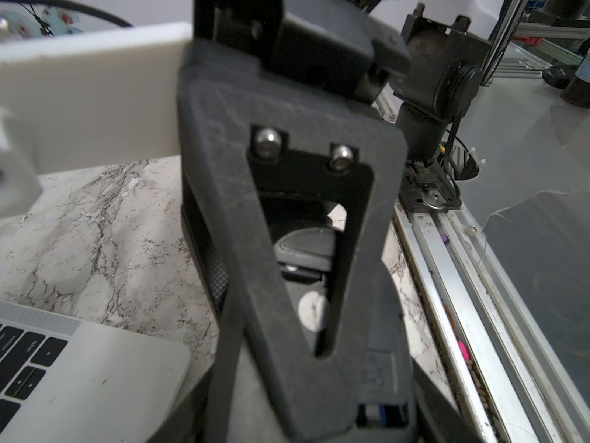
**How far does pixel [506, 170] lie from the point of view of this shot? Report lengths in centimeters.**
33.1 cm

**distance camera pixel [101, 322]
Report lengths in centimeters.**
21.4 cm

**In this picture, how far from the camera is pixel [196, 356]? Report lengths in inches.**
7.7 in

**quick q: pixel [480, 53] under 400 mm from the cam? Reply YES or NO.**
YES

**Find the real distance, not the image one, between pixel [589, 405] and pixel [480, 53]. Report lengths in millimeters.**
282 mm

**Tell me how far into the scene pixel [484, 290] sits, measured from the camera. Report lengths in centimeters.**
22.4 cm

